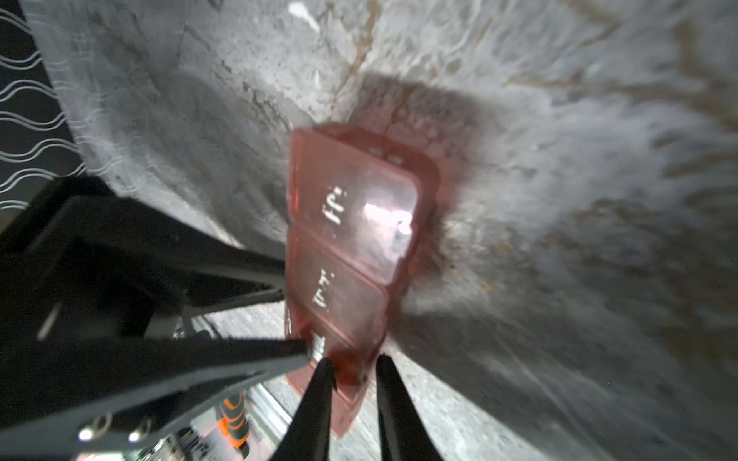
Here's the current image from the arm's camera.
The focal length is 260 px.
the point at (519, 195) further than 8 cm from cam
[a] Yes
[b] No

[b] No

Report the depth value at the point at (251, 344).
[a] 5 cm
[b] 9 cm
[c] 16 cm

[b] 9 cm

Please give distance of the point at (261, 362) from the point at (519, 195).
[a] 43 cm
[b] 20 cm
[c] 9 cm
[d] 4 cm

[c] 9 cm

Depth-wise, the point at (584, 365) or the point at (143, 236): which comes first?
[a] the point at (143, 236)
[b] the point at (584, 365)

[b] the point at (584, 365)

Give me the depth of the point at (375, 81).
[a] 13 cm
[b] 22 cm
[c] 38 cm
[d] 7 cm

[d] 7 cm

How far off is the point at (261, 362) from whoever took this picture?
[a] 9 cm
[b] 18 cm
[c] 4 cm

[a] 9 cm

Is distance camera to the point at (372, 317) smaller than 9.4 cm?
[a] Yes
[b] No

[a] Yes

